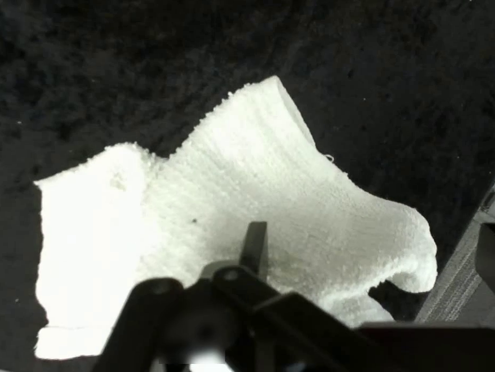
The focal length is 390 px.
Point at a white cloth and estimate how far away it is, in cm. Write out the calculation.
Position in the image: (256, 174)
Edges: (41, 233), (370, 194)
Apparent size = √((370 − 41)² + (233 − 194)²) = 331 px
True size ≈ 17.4 cm
Distance = focal length × true size ÷ apparent size = 390 × 17.4 ÷ 331 = 20.5 cm
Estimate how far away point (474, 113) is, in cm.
22.8
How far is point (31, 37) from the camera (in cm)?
18.4
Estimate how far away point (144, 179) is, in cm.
18.5
